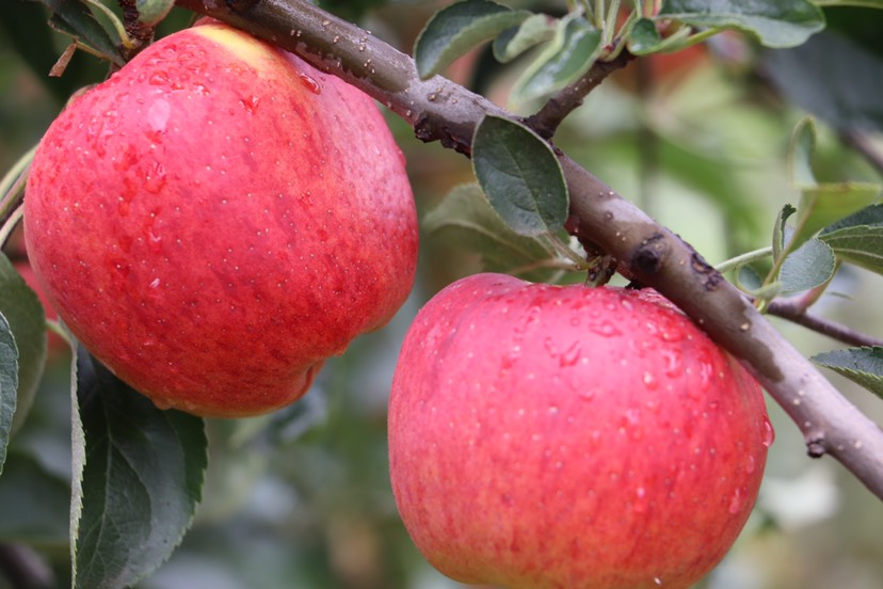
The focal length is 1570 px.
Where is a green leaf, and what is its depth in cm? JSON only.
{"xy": [486, 234], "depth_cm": 36.7}
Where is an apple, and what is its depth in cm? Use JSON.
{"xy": [220, 220], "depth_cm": 29.6}
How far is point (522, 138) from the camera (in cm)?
28.6
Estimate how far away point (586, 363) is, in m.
0.28
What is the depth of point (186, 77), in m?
0.30
